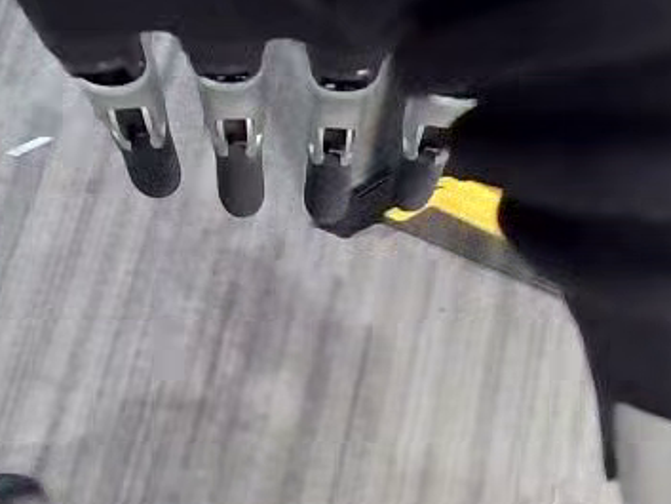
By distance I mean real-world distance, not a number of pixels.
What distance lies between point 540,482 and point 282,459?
0.41 m

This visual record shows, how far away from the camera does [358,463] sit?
68.7cm

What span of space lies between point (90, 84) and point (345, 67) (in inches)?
2.20

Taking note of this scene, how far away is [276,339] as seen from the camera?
65.8 cm

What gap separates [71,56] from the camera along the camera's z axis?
0.11 metres

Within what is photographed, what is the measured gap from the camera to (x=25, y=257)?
55.9 centimetres

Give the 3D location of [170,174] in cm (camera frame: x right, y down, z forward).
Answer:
(-4.8, -2.2, 17.1)

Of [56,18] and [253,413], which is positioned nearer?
[56,18]

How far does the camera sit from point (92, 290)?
0.58 meters

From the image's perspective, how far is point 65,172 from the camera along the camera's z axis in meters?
0.59

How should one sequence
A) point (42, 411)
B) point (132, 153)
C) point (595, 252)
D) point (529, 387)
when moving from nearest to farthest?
point (595, 252) → point (132, 153) → point (42, 411) → point (529, 387)

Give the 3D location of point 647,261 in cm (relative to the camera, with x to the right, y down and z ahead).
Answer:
(3.3, 0.1, 6.6)

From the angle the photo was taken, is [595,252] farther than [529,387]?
No

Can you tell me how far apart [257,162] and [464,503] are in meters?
0.71

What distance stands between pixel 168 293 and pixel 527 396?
0.52 metres

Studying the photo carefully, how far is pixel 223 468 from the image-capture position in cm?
60.8

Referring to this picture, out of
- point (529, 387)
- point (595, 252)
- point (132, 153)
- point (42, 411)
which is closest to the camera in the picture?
point (595, 252)

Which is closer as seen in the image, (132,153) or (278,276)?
(132,153)

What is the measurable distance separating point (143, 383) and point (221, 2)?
564 millimetres

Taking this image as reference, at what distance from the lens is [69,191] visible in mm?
585

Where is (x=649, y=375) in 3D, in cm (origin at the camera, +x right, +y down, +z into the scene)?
(4.0, 1.6, 7.9)

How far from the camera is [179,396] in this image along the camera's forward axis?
59.9 centimetres

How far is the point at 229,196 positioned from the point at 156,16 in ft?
0.38
